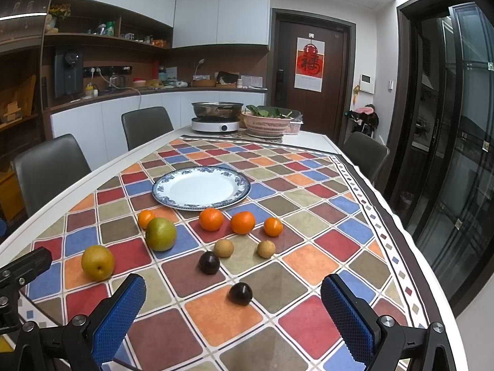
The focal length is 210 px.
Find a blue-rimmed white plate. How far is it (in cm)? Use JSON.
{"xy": [237, 183], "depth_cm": 48.8}
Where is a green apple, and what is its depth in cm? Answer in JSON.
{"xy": [160, 234], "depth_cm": 27.6}
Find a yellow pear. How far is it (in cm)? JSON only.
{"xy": [97, 262], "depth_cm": 22.1}
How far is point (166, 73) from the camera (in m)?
2.093
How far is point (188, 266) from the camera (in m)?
0.279
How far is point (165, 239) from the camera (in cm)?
28.0
